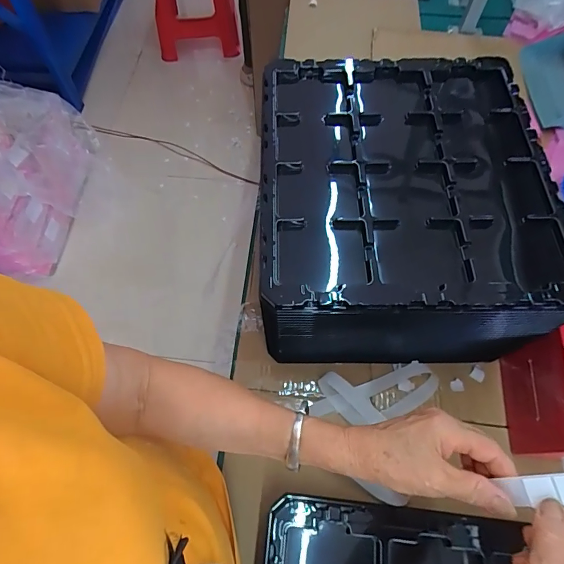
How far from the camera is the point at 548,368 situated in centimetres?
53.0

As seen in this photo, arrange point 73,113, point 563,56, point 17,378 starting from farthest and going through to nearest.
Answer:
1. point 73,113
2. point 563,56
3. point 17,378

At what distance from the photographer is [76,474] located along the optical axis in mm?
199

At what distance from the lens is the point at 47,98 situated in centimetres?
131.4

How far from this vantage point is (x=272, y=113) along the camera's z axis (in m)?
0.491

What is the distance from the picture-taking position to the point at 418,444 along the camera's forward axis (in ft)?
1.008

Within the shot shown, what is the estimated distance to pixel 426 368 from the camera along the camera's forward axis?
22.02 inches

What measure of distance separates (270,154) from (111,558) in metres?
0.417

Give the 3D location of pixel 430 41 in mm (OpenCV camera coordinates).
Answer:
(360, -584, 961)

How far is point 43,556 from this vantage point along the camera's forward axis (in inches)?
6.76

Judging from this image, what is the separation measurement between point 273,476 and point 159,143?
5.566 feet

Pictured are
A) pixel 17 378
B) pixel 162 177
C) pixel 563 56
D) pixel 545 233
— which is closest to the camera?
pixel 17 378

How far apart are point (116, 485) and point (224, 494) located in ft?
0.804

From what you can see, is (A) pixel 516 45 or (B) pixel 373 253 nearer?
(B) pixel 373 253

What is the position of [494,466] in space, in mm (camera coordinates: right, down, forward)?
(165, 144, 306)

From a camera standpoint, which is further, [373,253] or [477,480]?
[373,253]

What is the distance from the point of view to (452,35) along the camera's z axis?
3.126ft

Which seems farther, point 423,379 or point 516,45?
point 516,45

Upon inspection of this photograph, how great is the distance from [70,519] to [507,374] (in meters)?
0.586

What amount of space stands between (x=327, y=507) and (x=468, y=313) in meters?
0.254

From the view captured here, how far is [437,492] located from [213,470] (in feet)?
0.797

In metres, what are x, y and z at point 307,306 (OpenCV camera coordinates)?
(0.026, 0.026, 0.394)

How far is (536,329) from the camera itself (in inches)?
17.86
